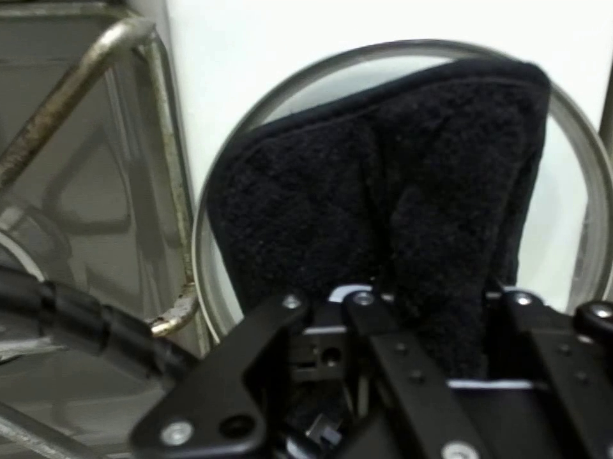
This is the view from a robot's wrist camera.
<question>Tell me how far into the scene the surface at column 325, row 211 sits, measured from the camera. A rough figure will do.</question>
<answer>16 centimetres</answer>
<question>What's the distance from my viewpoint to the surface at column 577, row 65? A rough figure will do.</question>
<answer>18 centimetres</answer>
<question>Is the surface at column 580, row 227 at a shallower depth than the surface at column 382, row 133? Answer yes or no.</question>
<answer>no</answer>
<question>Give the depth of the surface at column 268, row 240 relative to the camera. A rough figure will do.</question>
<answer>16 centimetres</answer>
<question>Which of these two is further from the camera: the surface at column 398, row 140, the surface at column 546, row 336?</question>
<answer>the surface at column 398, row 140</answer>
